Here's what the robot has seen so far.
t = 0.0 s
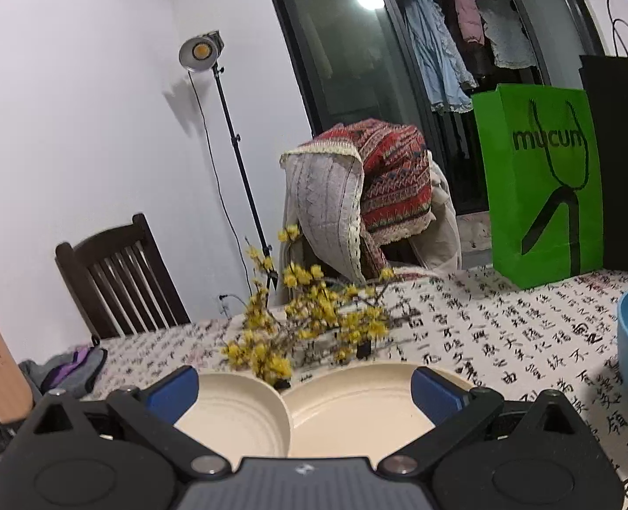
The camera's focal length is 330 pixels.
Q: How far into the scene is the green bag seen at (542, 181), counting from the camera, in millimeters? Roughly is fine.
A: Somewhere near 353 millimetres.
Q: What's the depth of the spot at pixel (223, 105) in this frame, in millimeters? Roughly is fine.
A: Around 1513 millimetres.
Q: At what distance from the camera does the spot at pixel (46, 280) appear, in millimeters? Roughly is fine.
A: Its depth is about 607 millimetres.
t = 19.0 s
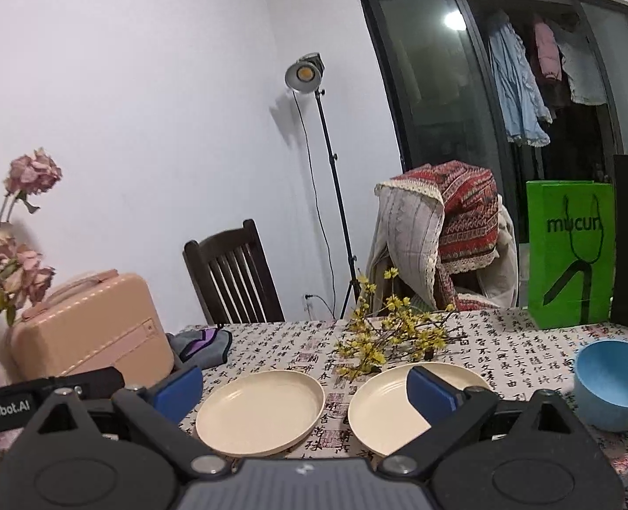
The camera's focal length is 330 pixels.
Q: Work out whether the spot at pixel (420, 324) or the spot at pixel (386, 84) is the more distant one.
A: The spot at pixel (386, 84).
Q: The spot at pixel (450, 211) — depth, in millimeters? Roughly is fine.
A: The depth is 1064 millimetres.
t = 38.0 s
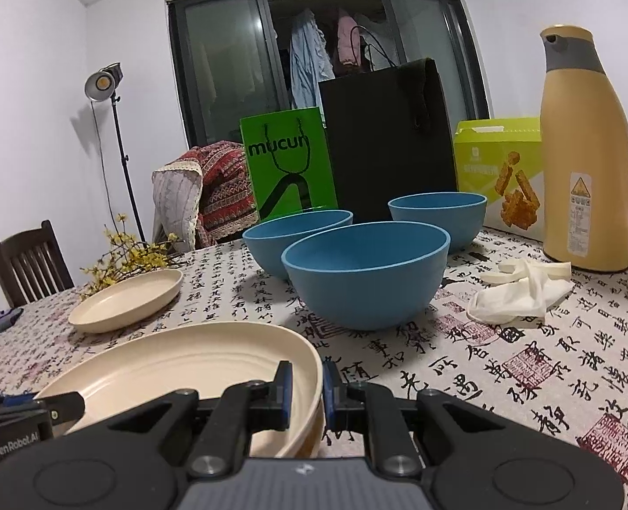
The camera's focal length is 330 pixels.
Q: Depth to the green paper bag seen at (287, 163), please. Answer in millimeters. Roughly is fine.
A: 690 millimetres, roughly.
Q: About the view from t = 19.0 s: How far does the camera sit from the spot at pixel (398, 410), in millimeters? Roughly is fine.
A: Its depth is about 424 millimetres.
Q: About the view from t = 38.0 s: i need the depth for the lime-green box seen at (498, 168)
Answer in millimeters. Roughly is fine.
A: The depth is 490 millimetres.
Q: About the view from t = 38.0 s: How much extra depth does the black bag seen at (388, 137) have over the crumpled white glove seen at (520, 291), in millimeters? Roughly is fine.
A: About 362 millimetres further away.
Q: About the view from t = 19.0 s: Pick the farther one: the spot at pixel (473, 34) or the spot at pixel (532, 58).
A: I'd go with the spot at pixel (532, 58).
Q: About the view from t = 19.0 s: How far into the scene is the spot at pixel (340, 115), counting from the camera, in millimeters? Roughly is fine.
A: Depth: 1860 millimetres.
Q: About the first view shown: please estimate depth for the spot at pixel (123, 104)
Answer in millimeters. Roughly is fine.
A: I'd say 1064 millimetres.
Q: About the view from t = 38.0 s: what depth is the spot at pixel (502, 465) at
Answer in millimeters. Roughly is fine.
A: The depth is 45 millimetres.
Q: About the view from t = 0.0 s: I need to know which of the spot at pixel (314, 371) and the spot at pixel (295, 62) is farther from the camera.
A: The spot at pixel (295, 62).
